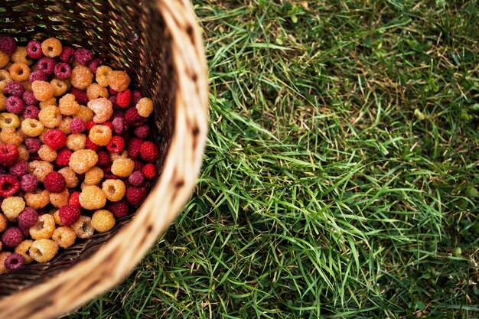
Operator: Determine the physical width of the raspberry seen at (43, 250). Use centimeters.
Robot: 2.1 cm.
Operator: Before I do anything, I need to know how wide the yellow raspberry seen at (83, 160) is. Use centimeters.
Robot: 2.2 cm.
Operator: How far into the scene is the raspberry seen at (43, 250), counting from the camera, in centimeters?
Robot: 52.5 cm.
